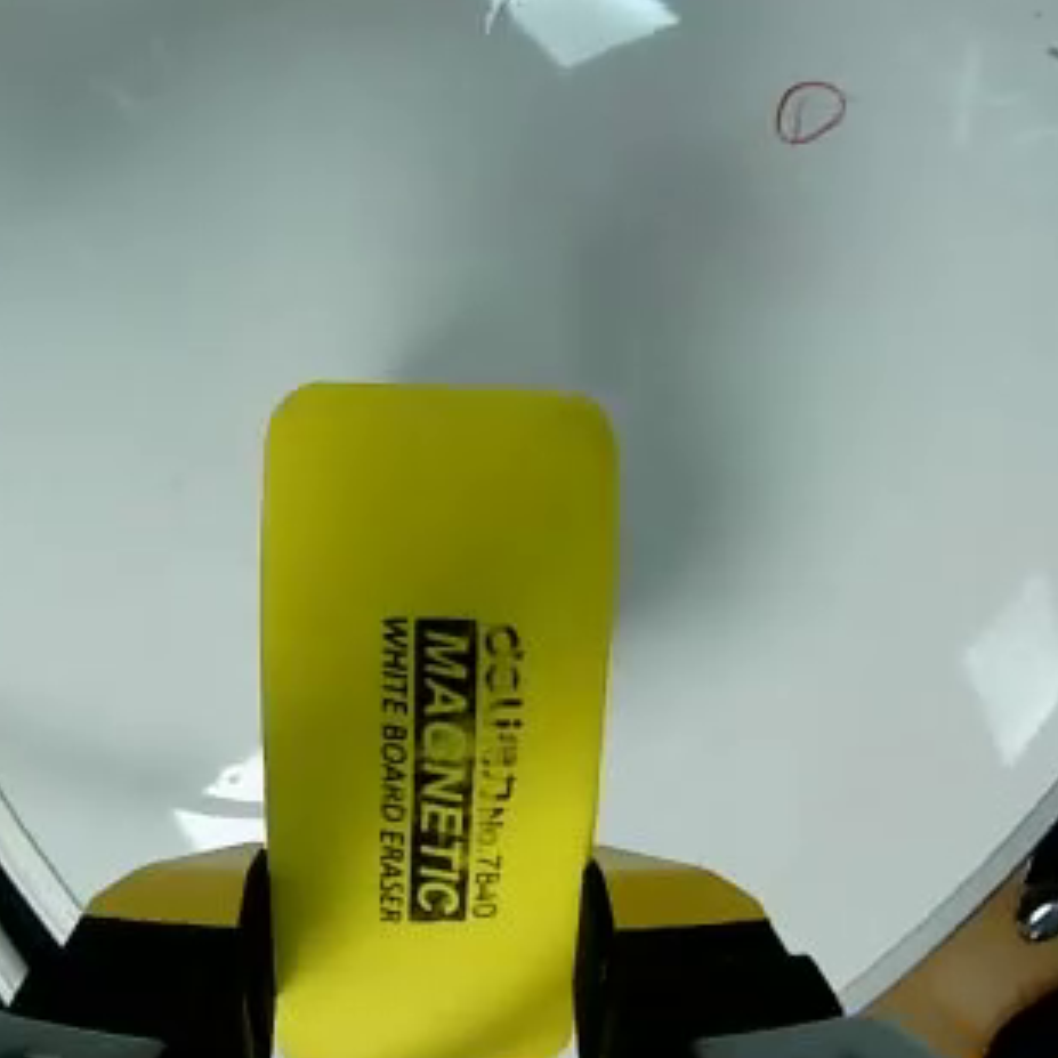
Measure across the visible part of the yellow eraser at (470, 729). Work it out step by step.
Actual size ≈ 4.3 cm
Edges: (265, 729), (600, 729)
Size in the image = 600 - 265 = 335 px
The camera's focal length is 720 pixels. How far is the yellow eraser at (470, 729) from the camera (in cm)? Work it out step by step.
Distance = focal length × actual size / size in the image = 720 × 4.3 / 335 = 9.2 cm
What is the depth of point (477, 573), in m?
0.089
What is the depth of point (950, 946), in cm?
18.8
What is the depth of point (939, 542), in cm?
18.6
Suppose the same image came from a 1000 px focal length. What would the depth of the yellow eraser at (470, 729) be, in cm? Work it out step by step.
Distance = focal length × actual size / size in the image = 1000 × 4.3 / 335 = 12.8 cm
